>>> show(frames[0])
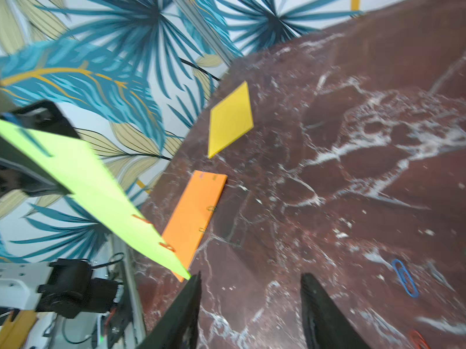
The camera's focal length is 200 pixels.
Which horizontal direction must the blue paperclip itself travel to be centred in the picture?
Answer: left
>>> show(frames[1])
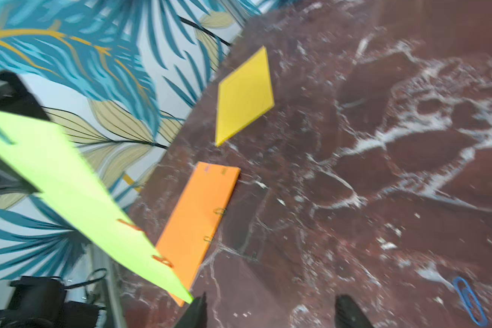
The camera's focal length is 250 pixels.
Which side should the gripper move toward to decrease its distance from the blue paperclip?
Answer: right
